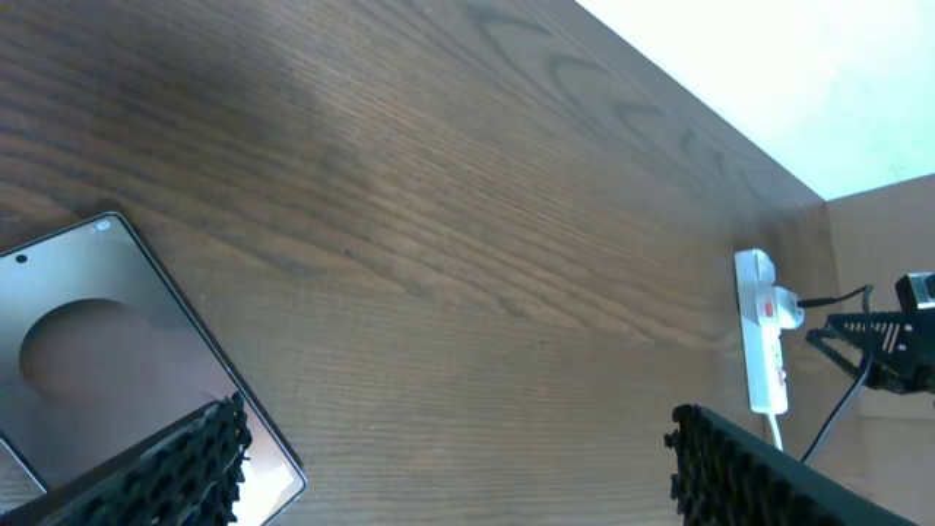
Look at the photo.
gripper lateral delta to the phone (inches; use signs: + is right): -6
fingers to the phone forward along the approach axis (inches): 4
